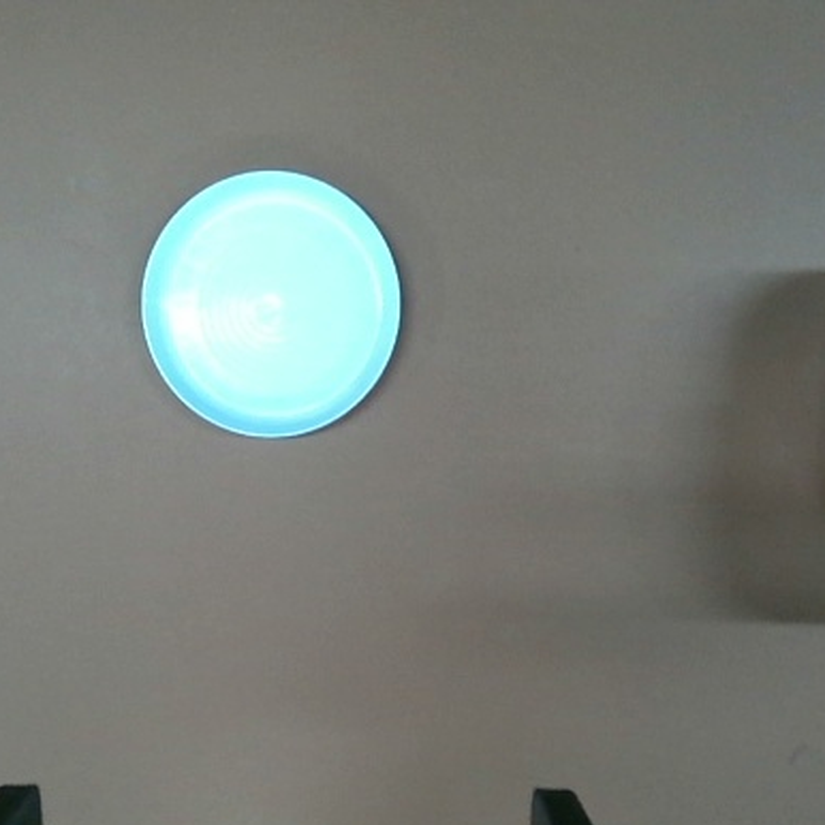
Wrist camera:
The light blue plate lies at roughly 23.5 inches from the camera.
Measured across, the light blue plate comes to 7.2 inches.
